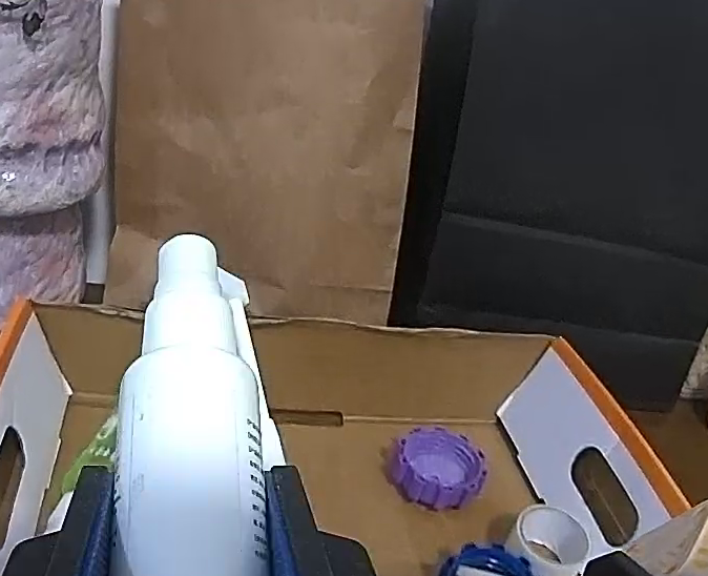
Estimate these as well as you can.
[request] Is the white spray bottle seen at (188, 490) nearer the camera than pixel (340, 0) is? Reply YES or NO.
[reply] YES
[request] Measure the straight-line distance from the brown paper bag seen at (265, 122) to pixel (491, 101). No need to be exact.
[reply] approx. 0.14 meters
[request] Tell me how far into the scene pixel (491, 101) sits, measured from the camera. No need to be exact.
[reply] approx. 0.37 meters
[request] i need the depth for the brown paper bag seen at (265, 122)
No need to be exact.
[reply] approx. 0.40 meters
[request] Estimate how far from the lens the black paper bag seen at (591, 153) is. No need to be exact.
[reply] approx. 0.40 meters
